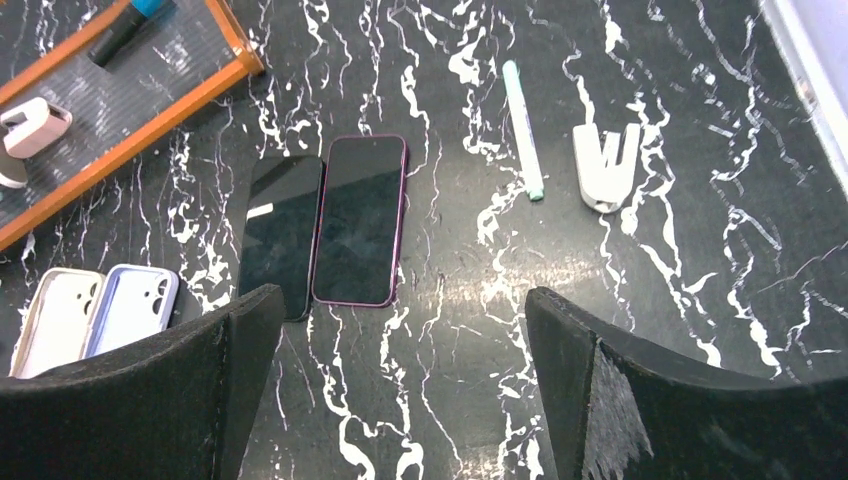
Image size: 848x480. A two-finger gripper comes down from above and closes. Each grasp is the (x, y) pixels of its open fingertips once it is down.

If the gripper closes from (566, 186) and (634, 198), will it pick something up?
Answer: Yes

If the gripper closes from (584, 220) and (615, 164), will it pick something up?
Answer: No

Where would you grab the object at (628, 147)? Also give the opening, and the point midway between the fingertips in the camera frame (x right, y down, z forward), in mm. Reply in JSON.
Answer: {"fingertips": [[560, 171], [645, 171]], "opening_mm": 62, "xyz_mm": [135, -56, 330]}

